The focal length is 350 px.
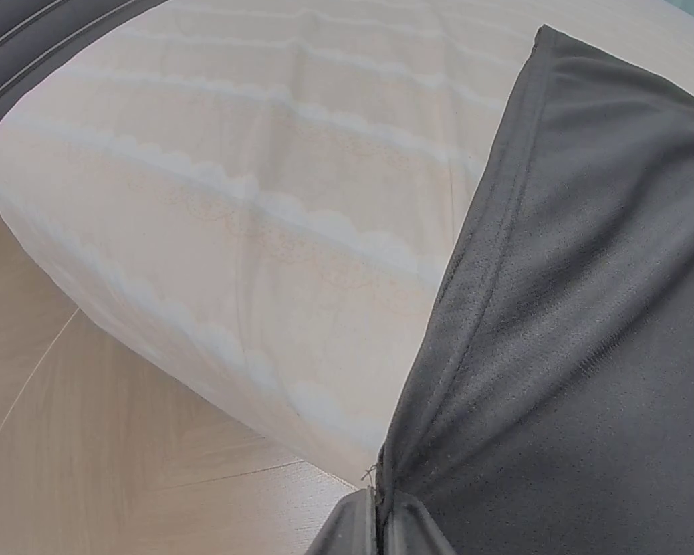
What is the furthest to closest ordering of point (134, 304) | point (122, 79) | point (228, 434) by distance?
point (228, 434) → point (122, 79) → point (134, 304)

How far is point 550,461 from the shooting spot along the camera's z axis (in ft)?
0.347

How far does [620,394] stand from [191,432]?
1.957 ft

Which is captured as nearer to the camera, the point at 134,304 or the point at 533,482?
the point at 533,482

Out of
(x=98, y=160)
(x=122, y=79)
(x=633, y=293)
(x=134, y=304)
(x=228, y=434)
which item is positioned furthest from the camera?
(x=228, y=434)

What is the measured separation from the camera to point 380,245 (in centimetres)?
16.2

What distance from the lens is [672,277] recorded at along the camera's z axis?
5.10 inches

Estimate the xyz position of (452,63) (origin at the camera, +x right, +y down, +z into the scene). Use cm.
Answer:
(8.0, -17.5, 25.1)

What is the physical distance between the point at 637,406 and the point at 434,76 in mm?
249

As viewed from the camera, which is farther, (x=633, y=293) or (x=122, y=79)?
(x=122, y=79)

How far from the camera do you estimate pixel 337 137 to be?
0.203 m

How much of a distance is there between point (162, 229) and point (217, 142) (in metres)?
0.067

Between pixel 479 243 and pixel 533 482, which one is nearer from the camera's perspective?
pixel 533 482

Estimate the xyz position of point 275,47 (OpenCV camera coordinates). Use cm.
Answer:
(-6.5, -20.2, 27.6)

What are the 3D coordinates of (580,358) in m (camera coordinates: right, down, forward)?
(0.094, 0.031, 0.118)

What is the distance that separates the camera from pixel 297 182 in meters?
0.186

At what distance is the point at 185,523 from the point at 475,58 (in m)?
0.706

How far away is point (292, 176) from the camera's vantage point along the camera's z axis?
188 millimetres

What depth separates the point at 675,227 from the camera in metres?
0.143

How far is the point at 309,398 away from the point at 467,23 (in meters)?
0.379

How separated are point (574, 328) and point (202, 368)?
0.189 m

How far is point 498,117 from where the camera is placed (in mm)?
211

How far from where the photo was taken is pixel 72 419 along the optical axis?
0.541 m
